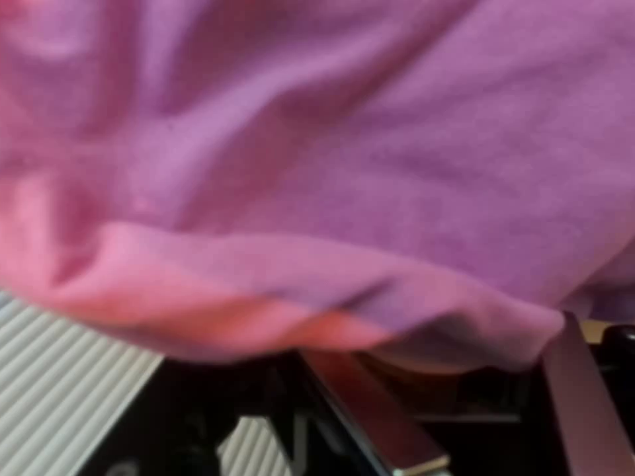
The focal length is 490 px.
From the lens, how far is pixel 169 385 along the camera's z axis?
9.5cm

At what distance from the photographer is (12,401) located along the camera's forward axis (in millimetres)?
183

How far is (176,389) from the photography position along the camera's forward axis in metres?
0.094

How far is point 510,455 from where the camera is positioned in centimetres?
8.6

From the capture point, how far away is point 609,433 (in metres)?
0.079
